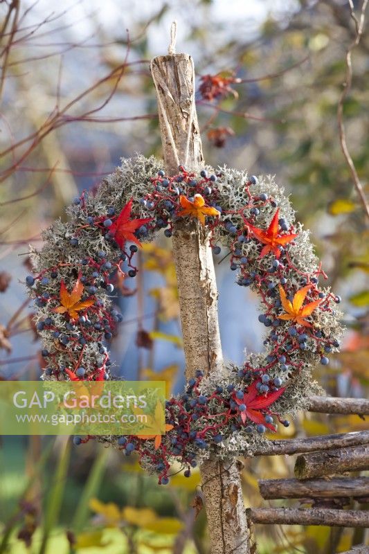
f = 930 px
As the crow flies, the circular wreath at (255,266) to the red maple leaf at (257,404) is 13 centimetres.
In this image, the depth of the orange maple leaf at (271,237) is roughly 89 centimetres.
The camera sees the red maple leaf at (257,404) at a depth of 89 centimetres.
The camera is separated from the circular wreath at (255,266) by 91 centimetres.
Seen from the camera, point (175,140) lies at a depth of 94 centimetres.
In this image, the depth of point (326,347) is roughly 89 centimetres.
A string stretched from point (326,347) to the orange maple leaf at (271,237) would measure 12 centimetres.
